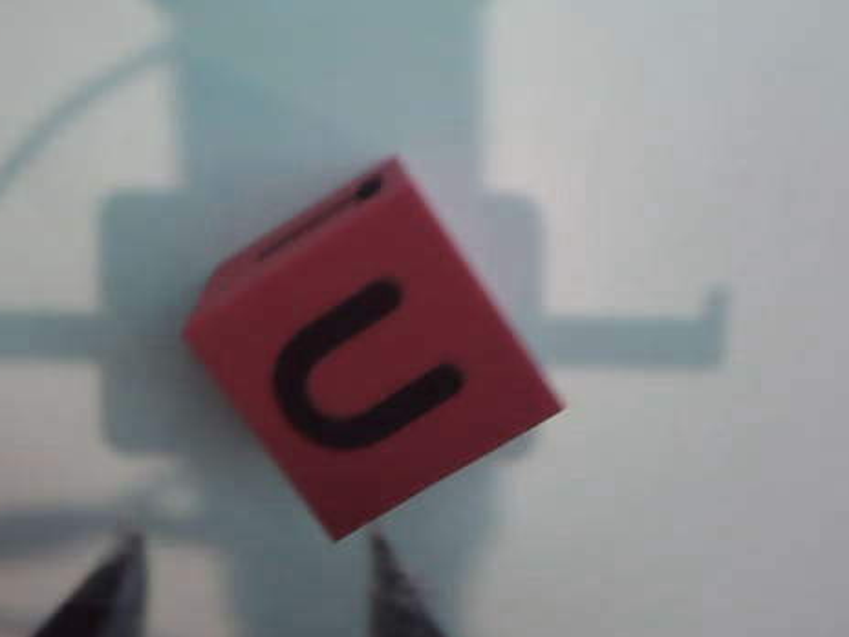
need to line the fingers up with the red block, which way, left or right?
right
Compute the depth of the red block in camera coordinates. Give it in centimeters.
approximately 15.1 centimeters
